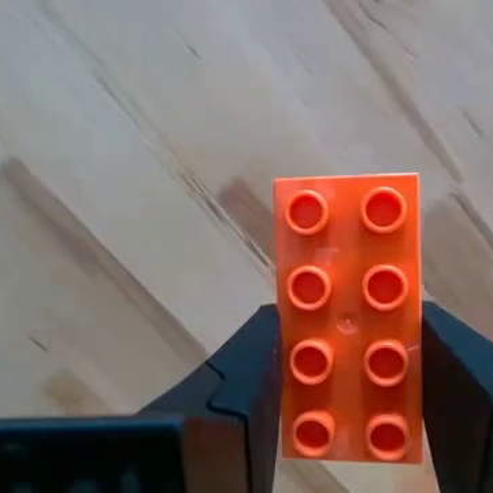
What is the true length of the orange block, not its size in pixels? 0.061 m.
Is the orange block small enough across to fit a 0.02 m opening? No
